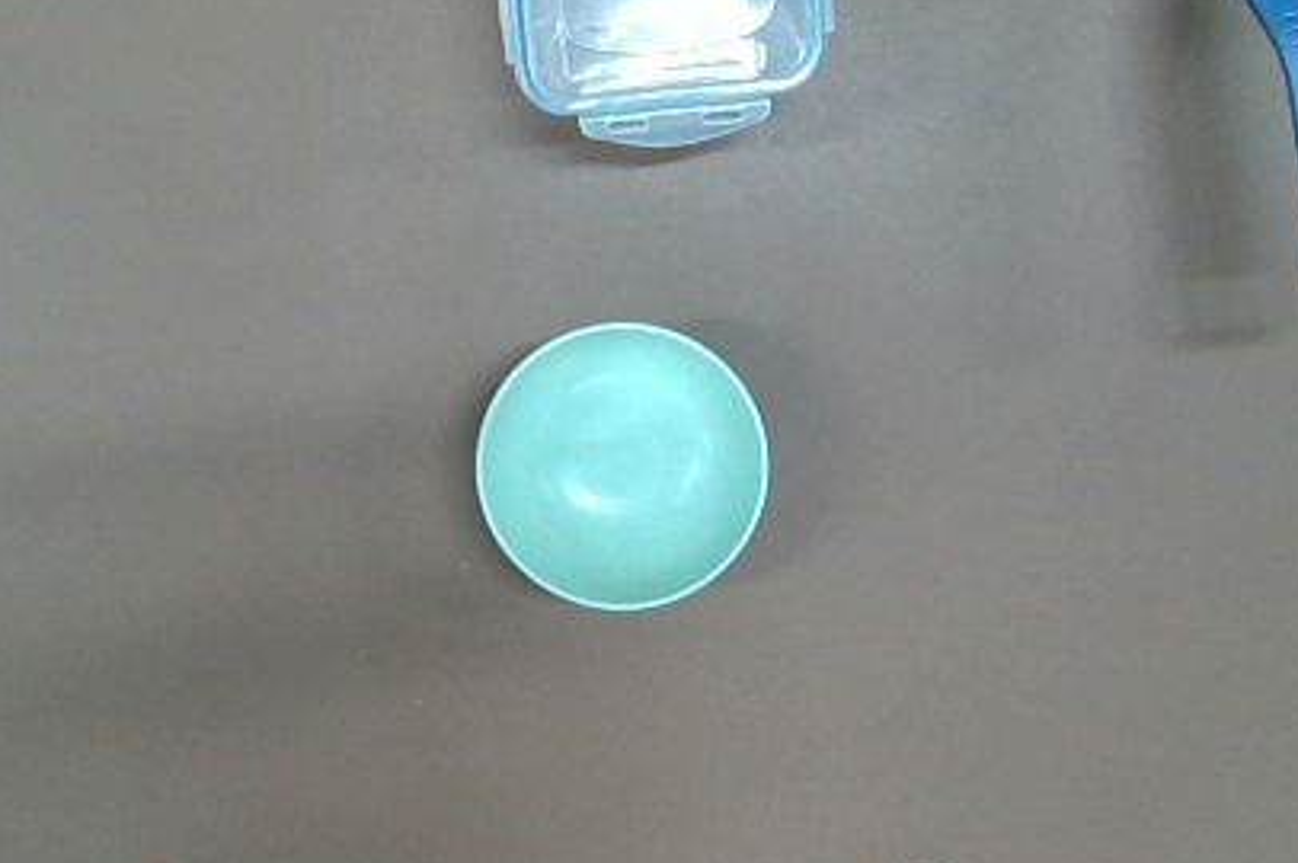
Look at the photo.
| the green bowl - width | 0.14 m. |
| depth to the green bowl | 0.62 m. |
